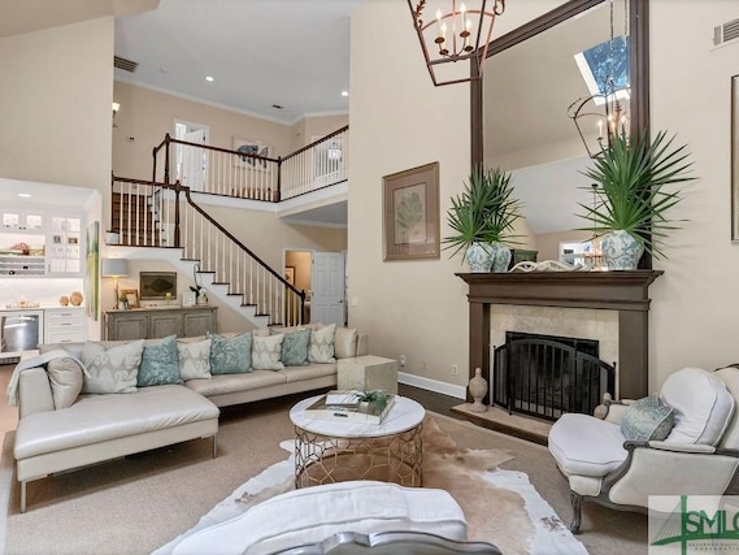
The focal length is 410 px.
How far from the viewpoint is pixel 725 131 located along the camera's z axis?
2.90 metres

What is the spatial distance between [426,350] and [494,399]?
3.72 ft

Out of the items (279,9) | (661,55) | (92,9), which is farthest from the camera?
(279,9)

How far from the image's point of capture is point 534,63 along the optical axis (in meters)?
4.17

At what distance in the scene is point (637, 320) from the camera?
322 cm

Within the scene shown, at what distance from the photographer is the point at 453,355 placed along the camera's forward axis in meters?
4.85

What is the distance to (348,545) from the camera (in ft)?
2.21

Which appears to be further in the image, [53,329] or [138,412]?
[53,329]

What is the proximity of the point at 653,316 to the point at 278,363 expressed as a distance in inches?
134

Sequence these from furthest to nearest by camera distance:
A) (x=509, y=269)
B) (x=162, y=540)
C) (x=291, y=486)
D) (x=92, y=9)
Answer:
(x=92, y=9) > (x=509, y=269) > (x=291, y=486) > (x=162, y=540)

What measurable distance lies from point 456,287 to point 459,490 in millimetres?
2585

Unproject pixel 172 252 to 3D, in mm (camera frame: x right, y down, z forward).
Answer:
(-3387, -424, 7133)

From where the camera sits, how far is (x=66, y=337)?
23.6ft

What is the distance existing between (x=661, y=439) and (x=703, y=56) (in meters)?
2.76

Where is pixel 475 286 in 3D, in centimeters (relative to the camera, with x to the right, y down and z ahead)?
(113, 10, 437)

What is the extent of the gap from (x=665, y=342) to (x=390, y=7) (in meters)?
5.36

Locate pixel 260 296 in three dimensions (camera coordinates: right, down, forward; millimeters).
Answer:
(-2182, 390, 8299)

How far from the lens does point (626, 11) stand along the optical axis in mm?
3392

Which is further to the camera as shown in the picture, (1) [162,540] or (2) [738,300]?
(2) [738,300]

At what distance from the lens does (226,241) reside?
26.1 feet

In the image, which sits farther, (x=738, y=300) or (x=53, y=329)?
(x=53, y=329)

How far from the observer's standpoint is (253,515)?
0.81 meters

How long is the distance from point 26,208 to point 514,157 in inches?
312
